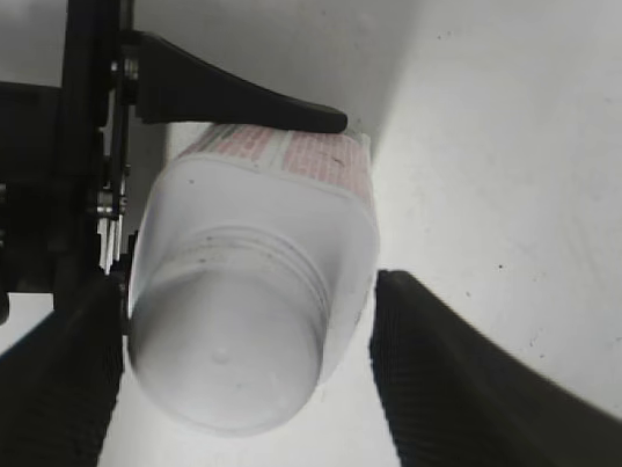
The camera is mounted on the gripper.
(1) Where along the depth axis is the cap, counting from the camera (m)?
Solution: 0.110 meters
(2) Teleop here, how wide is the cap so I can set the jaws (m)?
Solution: 0.038 meters
